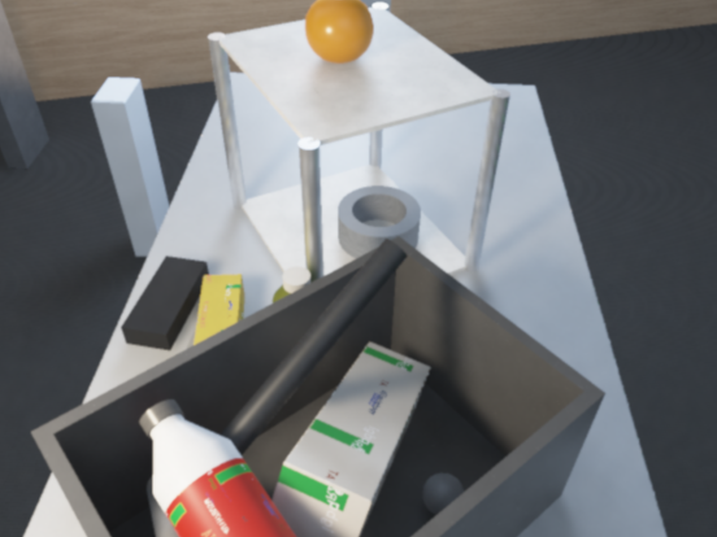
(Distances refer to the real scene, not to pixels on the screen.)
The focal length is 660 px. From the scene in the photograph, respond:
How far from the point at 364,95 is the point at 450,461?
0.402 meters

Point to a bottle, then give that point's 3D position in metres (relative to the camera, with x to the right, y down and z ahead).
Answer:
(218, 502), at (-0.095, 0.159, 0.453)

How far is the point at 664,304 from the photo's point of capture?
1987 millimetres

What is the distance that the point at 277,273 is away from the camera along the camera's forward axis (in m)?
0.899

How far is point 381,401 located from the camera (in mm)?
609

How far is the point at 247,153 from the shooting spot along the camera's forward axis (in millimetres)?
1113

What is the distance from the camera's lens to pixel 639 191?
241.4 cm

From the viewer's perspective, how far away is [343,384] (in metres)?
0.616

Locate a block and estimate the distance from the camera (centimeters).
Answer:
[165, 304], 81.4 centimeters

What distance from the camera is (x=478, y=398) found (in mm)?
685

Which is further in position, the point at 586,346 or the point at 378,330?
the point at 586,346

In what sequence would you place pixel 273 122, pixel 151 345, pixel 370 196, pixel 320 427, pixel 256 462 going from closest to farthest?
pixel 320 427 → pixel 256 462 → pixel 151 345 → pixel 370 196 → pixel 273 122

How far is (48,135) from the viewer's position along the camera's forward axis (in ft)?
8.669

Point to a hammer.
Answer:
[286,381]

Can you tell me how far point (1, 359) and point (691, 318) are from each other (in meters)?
1.960

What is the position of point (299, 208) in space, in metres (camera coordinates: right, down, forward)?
(-0.089, -0.091, 0.995)

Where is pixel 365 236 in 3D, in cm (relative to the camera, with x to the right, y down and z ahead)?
(0.9, -4.2, 87.7)

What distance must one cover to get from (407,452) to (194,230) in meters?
0.467

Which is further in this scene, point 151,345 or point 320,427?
point 151,345

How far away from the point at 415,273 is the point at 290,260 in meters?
0.277
